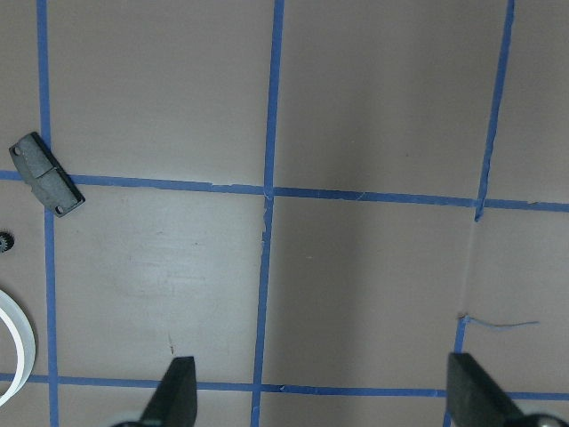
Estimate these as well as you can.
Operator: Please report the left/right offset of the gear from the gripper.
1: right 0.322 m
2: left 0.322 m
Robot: 2
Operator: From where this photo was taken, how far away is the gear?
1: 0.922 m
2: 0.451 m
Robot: 2
